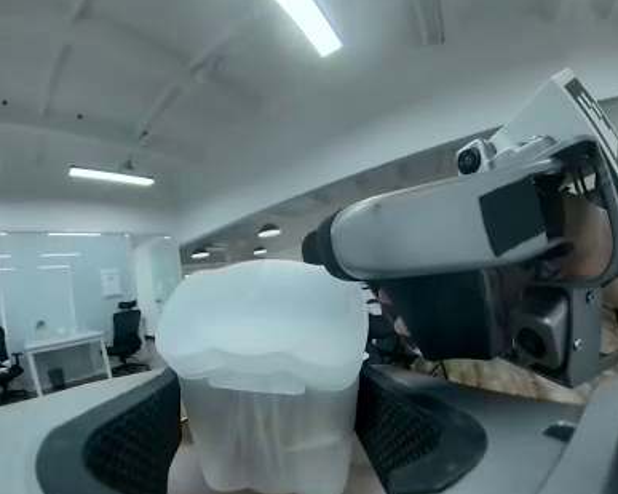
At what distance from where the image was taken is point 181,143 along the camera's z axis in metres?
3.633

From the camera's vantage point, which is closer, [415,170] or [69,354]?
[69,354]

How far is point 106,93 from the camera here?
2.083 metres

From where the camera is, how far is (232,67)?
2.530 m

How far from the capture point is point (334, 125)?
2.969 meters

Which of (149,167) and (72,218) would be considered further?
(149,167)

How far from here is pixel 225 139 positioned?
3.812 m

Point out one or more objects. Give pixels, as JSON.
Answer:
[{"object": "cloudy white lid", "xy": [262, 312]}, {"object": "translucent white cotton swab container", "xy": [262, 408]}]

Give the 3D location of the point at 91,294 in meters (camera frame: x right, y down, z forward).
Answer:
(-3.344, 0.766, 2.800)

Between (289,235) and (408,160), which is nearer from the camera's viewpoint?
(408,160)

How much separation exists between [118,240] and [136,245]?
63.1 cm

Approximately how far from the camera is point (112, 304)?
3.070 m

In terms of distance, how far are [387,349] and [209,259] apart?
5.605 metres

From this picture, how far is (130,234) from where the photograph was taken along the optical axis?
3620 millimetres

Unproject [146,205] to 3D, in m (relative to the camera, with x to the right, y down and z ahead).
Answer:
(-3.153, -0.840, 4.012)

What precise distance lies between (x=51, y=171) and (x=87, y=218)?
3.335 ft

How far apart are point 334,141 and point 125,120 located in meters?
3.031

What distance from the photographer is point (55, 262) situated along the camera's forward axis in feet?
7.817
